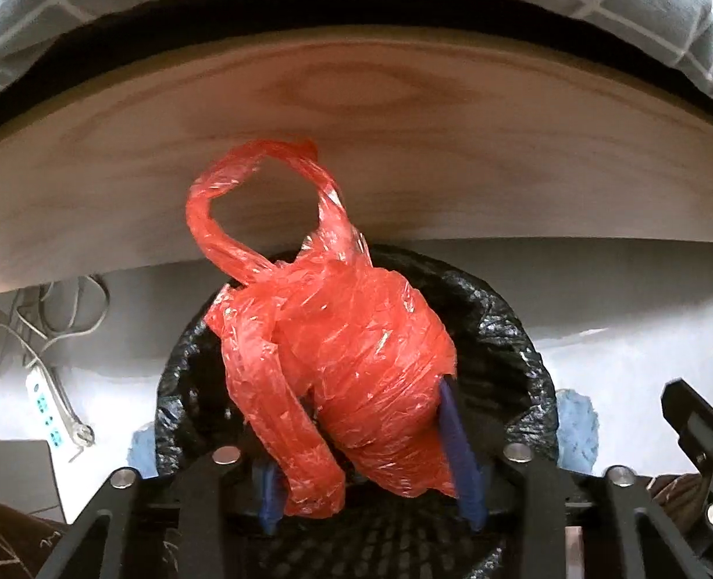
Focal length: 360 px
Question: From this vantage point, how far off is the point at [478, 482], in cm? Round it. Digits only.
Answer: 7

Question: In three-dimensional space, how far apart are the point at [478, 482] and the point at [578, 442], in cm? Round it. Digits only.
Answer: 47

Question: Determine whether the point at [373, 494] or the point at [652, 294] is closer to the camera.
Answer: point at [373, 494]

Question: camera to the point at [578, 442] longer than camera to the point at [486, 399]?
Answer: yes

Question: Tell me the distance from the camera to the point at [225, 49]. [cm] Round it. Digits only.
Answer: 10

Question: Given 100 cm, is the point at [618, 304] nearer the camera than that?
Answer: yes

